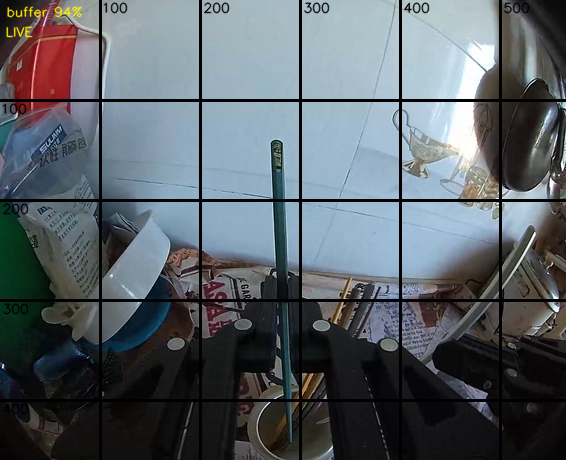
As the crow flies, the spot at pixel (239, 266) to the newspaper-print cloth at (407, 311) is 34.6 cm.
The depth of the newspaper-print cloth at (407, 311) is 37.4 cm.
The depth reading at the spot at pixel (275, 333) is 7.6 cm.
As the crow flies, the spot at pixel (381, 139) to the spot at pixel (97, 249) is 35.8 cm.
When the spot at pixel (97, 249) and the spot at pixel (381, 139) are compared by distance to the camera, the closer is the spot at pixel (97, 249).
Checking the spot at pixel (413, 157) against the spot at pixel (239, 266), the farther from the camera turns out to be the spot at pixel (239, 266).
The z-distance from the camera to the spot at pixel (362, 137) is 23.1 cm.
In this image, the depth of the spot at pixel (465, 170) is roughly 24.6 cm.
